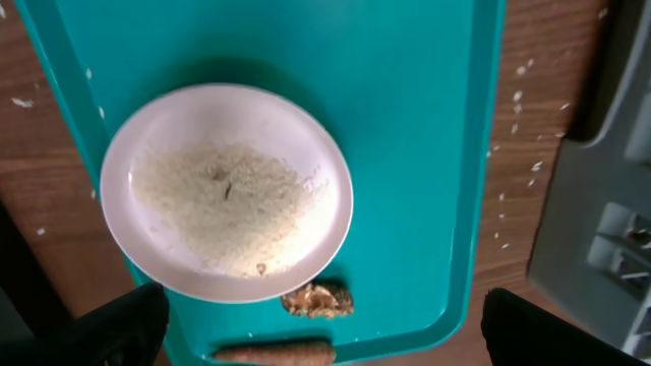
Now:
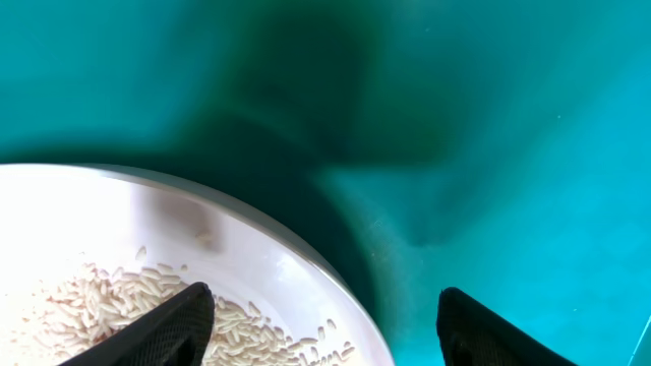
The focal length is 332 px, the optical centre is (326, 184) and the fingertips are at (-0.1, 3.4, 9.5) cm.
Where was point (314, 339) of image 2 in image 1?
[312, 176]
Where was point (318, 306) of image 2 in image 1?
[314, 157]
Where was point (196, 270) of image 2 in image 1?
[260, 142]
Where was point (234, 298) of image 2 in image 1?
[276, 156]
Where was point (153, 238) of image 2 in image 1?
[243, 128]
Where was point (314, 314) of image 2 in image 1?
[312, 162]
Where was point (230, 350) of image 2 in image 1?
[275, 182]
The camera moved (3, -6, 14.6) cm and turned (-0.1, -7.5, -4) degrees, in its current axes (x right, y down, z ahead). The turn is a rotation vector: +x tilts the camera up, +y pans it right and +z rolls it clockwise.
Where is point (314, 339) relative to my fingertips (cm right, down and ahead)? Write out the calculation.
In image 1: (312, 176)
Lens distortion: small
Without the rotation = (312, 176) rotated by (0.1, 7.5, 4) degrees = (356, 176)
Parallax in y = 176 − 339 = -163 px
Pixels from centre = 176 − 184 = -8 px
Depth = (focal length × move down − pixels from centre × move ahead) ÷ parallax = (332 × (-6) − (-8) × 14.6) ÷ (-163) = (-1992 − (-116.8)) ÷ (-163) = -1875.2 ÷ (-163) = 11.5 cm
Right of the camera = (x − centre x) × depth ÷ focal length = (314 − 326) × 11.5 ÷ 332 = -0.4 cm
Down from the camera = (y − centre y) × depth ÷ focal length = (339 − 184) × 11.5 ÷ 332 = 5.4 cm
From the fingertips = (right, down, depth) − fingertips = (-0.4, 5.4, 11.5) − (-0.1, 3.4, 9.5) = (-0.3, 2.0, 2.0) cm
Would closing now pinch that exact spot? no
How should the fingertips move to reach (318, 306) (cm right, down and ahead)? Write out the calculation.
In image 1: (314, 157)
Lens distortion: small
Without the rotation = (314, 157) rotated by (0.1, 7.5, 4) degrees = (359, 157)
Parallax in y = 157 − 306 = -149 px
Pixels from centre = 157 − 184 = -27 px
Depth = (focal length × move down − pixels from centre × move ahead) ÷ parallax = (332 × (-6) − (-27) × 14.6) ÷ (-149) = (-1992 − (-394.2)) ÷ (-149) = -1597.8 ÷ (-149) = 10.7 cm
Right of the camera = (x − centre x) × depth ÷ focal length = (318 − 326) × 10.7 ÷ 332 = -0.3 cm
Down from the camera = (y − centre y) × depth ÷ focal length = (306 − 184) × 10.7 ÷ 332 = 3.9 cm
From the fingertips = (right, down, depth) − fingertips = (-0.3, 3.9, 10.7) − (-0.1, 3.4, 9.5) = (-0.2, 0.5, 1.2) cm
Would closing now pinch that exact spot? maybe
